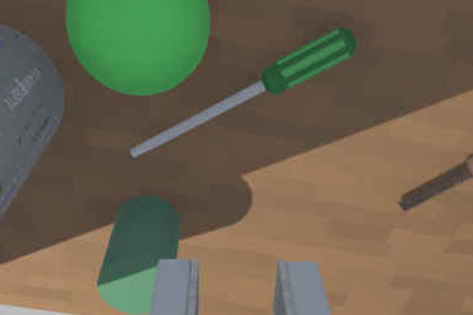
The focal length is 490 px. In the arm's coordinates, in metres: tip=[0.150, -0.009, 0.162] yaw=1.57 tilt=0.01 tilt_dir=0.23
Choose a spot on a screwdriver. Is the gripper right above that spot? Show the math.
Screwdriver: pixel (272, 80)
Spot straight below the gripper: (229, 103)
Offset right in the image ~ 0.019 m
Offset up in the image ~ 0.017 m
Image right, in the arm's axes = (cos(yaw), sin(yaw)) = (cos(1.57), sin(1.57)) = (0.001, 1.000)
Image up, in the arm's axes = (-sin(yaw), cos(yaw)) = (-1.000, 0.001)
Move = offset right * image right + offset up * image up = 0.019 * (0.001, 1.000) + 0.017 * (-1.000, 0.001) = (-0.017, 0.019) m
Goal = tip + move = (0.150, -0.009) + (-0.017, 0.019) = (0.133, 0.010) m
Length of the move = sqrt((-0.017)**2 + 0.019**2) = 0.025 m
Lined up (within 0.02 m)? 0.025 >= 0.02, so no
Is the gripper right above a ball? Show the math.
Ball: pixel (138, 18)
Spot straight below the gripper: (229, 103)
Offset right in the image ~ -0.034 m
Offset up in the image ~ 0.053 m
Image right, in the arm's axes = (cos(yaw), sin(yaw)) = (cos(1.57), sin(1.57)) = (0.001, 1.000)
Image up, in the arm's axes = (-sin(yaw), cos(yaw)) = (-1.000, 0.001)
Move = offset right * image right + offset up * image up = -0.034 * (0.001, 1.000) + 0.053 * (-1.000, 0.001) = (-0.053, -0.034) m
Goal = tip + move = (0.150, -0.009) + (-0.053, -0.034) = (0.097, -0.043) m
Length of the move = sqrt((-0.053)**2 + (-0.034)**2) = 0.063 m
Lined up (within 0.02 m)? 0.063 >= 0.02, so no
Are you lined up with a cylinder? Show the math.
Cylinder: pixel (138, 253)
Spot straight below the gripper: (229, 103)
Offset right in the image ~ -0.043 m
Offset up in the image ~ -0.056 m
Image right, in the arm's axes = (cos(yaw), sin(yaw)) = (cos(1.57), sin(1.57)) = (0.001, 1.000)
Image up, in the arm's axes = (-sin(yaw), cos(yaw)) = (-1.000, 0.001)
Move = offset right * image right + offset up * image up = -0.043 * (0.001, 1.000) + (-0.056) * (-1.000, 0.001) = (0.056, -0.043) m
Goal = tip + move = (0.150, -0.009) + (0.056, -0.043) = (0.206, -0.052) m
Length of the move = sqrt(0.056**2 + (-0.043)**2) = 0.071 m
Lined up (within 0.02 m)? 0.071 >= 0.02, so no
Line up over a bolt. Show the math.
Bolt: pixel (448, 181)
Spot straight below the gripper: (229, 103)
Offset right in the image ~ 0.116 m
Offset up in the image ~ -0.040 m
Image right, in the arm's axes = (cos(yaw), sin(yaw)) = (cos(1.57), sin(1.57)) = (0.001, 1.000)
Image up, in the arm's axes = (-sin(yaw), cos(yaw)) = (-1.000, 0.001)
Move = offset right * image right + offset up * image up = 0.116 * (0.001, 1.000) + (-0.040) * (-1.000, 0.001) = (0.040, 0.116) m
Goal = tip + move = (0.150, -0.009) + (0.040, 0.116) = (0.190, 0.107) m
Length of the move = sqrt(0.040**2 + 0.116**2) = 0.123 m
Lined up already (within 0.02 m)? 0.123 >= 0.02, so no
